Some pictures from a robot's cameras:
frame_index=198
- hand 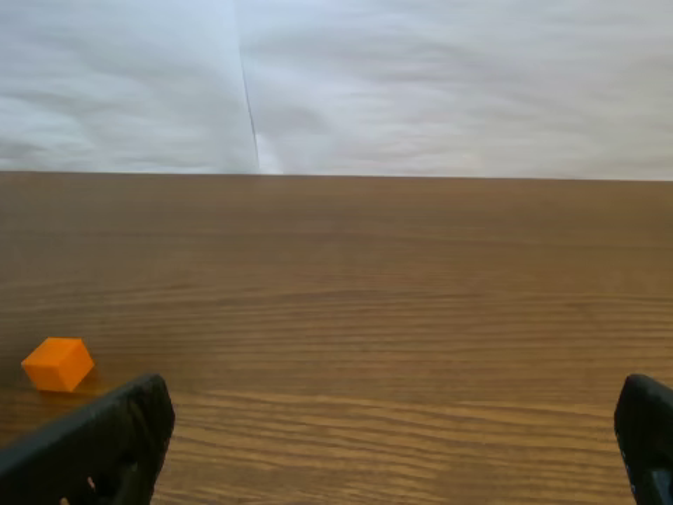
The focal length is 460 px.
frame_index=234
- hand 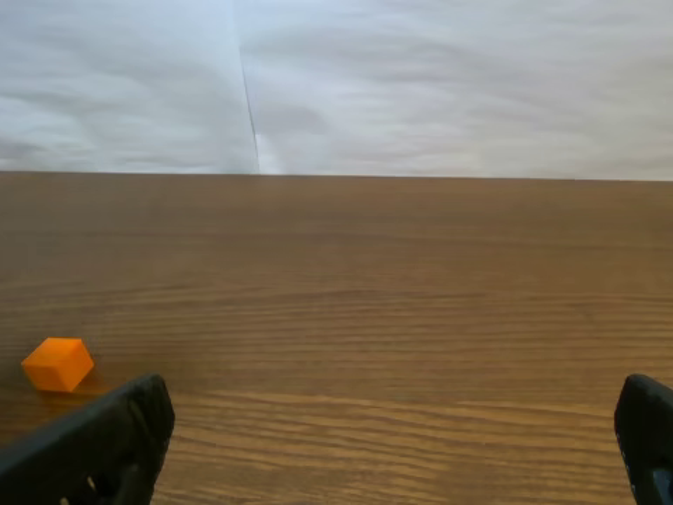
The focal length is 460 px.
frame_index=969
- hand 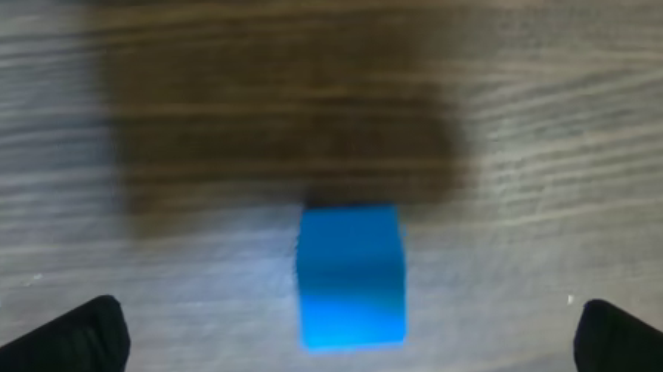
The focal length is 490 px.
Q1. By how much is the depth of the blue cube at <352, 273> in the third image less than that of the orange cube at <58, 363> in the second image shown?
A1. 20.2 centimetres

